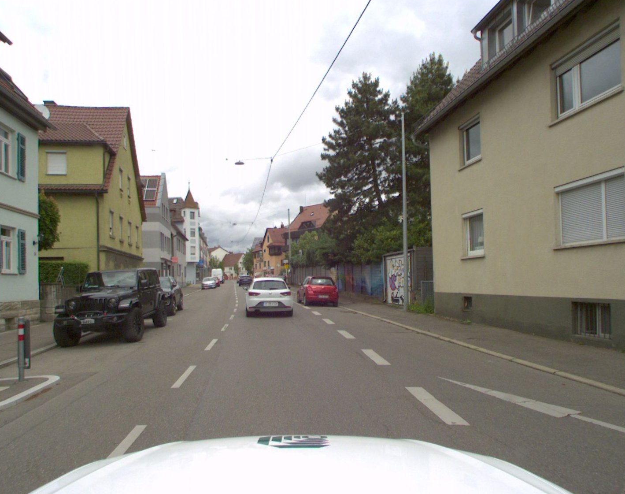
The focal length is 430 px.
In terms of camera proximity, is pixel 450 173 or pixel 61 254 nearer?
pixel 450 173

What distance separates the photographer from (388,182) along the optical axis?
22.7m

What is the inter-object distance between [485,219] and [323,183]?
38.0 feet

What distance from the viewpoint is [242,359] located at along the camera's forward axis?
7677 mm

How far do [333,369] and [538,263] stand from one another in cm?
669

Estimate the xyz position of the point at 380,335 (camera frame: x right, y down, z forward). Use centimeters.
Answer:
(171, 225, 1091)

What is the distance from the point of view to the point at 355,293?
25.9 meters

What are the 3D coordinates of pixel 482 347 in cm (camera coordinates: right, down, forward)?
(361, 214, 929)

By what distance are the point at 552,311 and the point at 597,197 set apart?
107 inches

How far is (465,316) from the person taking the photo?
45.6 ft

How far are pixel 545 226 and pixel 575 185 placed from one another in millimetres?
1132

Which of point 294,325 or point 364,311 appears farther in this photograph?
point 364,311

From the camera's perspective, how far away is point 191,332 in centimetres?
1136

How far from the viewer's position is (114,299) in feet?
33.4

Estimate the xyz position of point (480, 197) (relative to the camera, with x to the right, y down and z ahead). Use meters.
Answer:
(4.95, -1.42, 13.18)

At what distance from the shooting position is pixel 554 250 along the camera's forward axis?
1027 centimetres

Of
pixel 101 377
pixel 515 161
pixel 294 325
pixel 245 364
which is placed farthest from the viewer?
pixel 294 325

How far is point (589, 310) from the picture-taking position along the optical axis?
9657 mm

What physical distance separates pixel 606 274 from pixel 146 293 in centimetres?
1125

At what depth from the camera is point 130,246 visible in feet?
90.3

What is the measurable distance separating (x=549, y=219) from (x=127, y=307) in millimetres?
10260

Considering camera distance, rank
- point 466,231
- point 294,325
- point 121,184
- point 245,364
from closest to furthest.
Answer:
1. point 245,364
2. point 294,325
3. point 466,231
4. point 121,184

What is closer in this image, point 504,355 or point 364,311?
point 504,355
